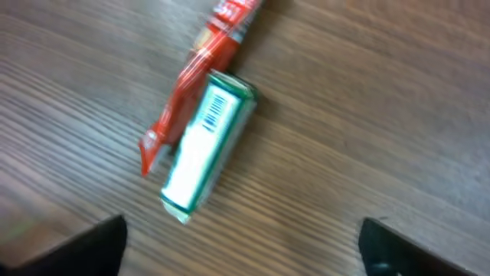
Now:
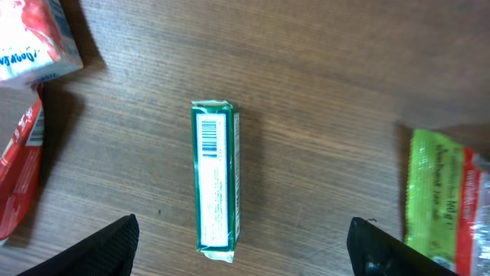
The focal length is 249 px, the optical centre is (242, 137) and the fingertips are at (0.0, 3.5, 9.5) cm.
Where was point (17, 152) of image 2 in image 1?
[222, 42]
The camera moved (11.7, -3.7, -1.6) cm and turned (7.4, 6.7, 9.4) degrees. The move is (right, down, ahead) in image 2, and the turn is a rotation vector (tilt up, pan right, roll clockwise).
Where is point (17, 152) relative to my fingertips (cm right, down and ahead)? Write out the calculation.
Match in image 1: (222, 42)
Lens distortion: small
With the camera's turn undone = (222, 42) rotated by (-7.4, -6.7, -9.4) degrees = (181, 82)
Parallax in x = 181 − 17 = 164 px
Pixels from centre = 181 − 242 = -61 px
Depth = (focal length × move right − pixels from centre × move ahead) ÷ parallax = (249 × 11.7 − (-61) × (-1.6)) ÷ 164 = (2913.3 − 97.6) ÷ 164 = 2815.7 ÷ 164 = 17.2 cm
Right of the camera ≈ -15.8 cm
Down from the camera ≈ 1.0 cm
From the fingertips = (right, down, depth) − fingertips = (-15.8, 1.0, 17.2) − (0.0, 3.5, 9.5) = (-15.8, -2.5, 7.7) cm
Between the fingers? no
